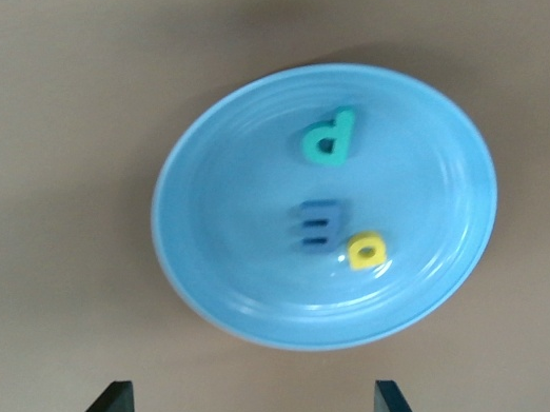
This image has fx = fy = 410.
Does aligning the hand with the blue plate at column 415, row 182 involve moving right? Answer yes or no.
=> yes
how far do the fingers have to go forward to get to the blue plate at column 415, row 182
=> 8.5 centimeters
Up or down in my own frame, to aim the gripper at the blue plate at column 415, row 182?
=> up
